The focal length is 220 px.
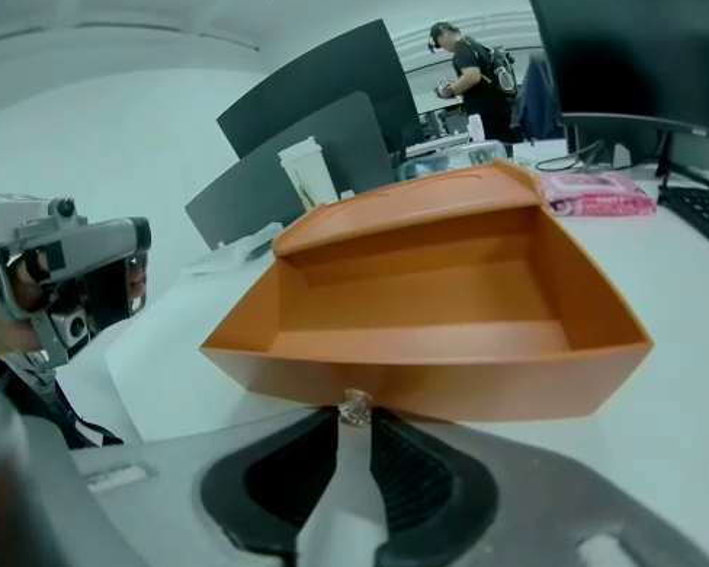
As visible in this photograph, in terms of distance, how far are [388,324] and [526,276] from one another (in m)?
0.127

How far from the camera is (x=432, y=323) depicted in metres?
0.165

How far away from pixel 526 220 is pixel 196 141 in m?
2.170

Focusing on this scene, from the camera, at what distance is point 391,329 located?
0.176 metres

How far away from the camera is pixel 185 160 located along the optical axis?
1331 millimetres

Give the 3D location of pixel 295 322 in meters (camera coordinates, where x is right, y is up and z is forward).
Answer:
(-0.064, -0.042, 0.231)

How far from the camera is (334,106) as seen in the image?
1.365 ft

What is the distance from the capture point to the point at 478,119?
77.1 cm

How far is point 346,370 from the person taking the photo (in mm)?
111

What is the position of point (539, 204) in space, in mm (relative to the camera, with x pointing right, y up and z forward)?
(130, 57, 122)

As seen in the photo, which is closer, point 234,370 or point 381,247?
point 234,370

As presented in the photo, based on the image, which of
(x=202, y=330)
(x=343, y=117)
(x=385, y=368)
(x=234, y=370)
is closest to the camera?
(x=385, y=368)

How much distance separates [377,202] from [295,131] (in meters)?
0.405

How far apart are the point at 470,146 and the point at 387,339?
43.3 centimetres

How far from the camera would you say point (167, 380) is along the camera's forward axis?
0.238 metres

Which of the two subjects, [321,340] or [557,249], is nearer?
[557,249]

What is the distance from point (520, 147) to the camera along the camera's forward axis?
0.650m

